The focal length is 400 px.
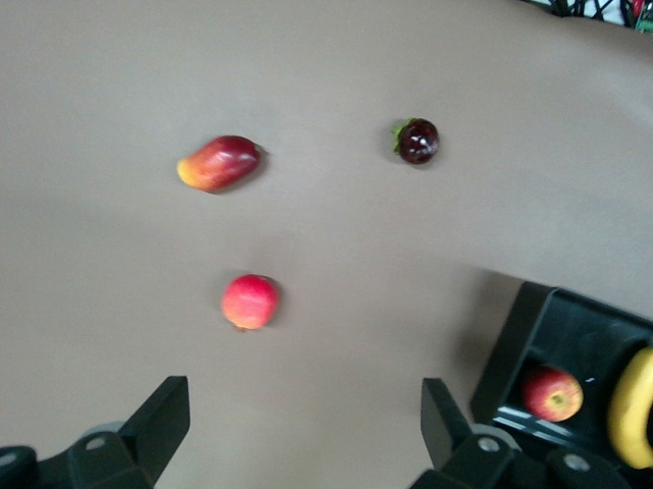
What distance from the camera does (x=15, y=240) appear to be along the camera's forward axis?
65.0cm

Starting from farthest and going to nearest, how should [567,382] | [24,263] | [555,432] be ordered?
[24,263] → [555,432] → [567,382]

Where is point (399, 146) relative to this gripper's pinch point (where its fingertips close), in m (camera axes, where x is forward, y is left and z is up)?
(0.382, -0.107, 0.204)

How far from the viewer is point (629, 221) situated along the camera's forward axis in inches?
22.29

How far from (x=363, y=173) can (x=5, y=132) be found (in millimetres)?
578

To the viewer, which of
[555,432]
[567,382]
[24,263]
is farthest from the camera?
[24,263]

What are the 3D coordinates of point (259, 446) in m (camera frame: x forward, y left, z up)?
(0.652, 0.116, -0.329)

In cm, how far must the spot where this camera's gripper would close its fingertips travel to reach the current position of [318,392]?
49.8

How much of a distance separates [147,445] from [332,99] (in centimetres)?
54.6

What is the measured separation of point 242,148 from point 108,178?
24.2 centimetres

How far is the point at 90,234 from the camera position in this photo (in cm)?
63.8

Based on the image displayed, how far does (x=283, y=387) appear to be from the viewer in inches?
25.10

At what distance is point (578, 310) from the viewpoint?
584mm

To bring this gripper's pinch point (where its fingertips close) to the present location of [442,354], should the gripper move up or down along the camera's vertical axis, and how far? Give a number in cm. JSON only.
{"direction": "down", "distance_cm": 10.0}

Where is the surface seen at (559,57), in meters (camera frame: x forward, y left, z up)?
(0.551, -0.324, 0.270)

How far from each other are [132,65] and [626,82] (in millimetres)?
722

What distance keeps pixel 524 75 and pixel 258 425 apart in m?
0.673

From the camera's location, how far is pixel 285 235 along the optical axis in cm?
61.0

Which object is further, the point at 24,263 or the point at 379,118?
the point at 24,263

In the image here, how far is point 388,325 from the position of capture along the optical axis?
61.1 centimetres

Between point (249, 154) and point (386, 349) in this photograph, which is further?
point (386, 349)

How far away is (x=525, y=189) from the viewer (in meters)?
0.573

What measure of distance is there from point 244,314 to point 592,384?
1.750 feet

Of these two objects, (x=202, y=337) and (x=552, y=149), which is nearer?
(x=552, y=149)

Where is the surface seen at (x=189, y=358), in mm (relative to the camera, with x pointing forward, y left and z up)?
(646, 230, -179)

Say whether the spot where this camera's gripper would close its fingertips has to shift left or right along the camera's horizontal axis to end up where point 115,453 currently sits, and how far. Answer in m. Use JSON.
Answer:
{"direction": "left", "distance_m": 0.044}

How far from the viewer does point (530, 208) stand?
57.6 cm
